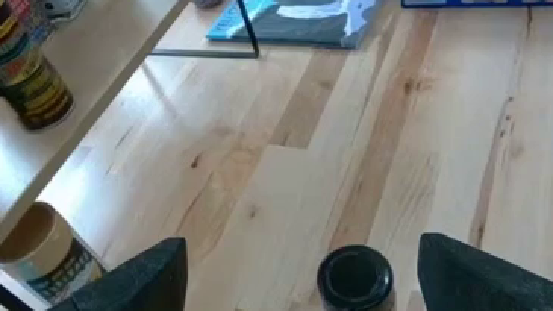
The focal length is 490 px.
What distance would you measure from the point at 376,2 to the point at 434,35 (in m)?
0.097

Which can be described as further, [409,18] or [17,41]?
[409,18]

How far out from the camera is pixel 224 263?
43.6 cm

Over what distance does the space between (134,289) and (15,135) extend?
1.186 ft

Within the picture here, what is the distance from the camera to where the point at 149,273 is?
8.4 cm

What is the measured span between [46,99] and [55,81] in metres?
0.017

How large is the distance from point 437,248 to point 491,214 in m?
0.346

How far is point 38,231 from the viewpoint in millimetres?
357

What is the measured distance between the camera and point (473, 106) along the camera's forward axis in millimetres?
494

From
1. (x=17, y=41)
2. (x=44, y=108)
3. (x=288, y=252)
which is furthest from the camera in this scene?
(x=288, y=252)

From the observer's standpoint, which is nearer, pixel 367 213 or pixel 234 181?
pixel 367 213

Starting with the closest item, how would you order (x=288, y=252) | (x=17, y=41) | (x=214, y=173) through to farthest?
(x=17, y=41) < (x=288, y=252) < (x=214, y=173)

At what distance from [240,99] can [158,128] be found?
0.342 feet

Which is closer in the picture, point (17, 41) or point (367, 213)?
point (17, 41)

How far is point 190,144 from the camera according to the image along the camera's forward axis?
1.812 feet

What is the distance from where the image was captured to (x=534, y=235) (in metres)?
0.390

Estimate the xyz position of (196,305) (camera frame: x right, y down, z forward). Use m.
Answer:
(-0.069, 0.129, 0.414)

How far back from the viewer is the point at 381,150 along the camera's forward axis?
19.02 inches

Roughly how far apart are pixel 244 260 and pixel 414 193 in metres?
0.162

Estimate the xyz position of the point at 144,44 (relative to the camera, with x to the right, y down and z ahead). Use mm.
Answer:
(-118, -98, 435)

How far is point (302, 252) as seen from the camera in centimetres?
42.6

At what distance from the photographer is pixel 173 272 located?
0.309 feet

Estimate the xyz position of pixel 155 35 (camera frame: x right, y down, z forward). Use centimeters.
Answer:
(-11.1, -10.9, 44.7)
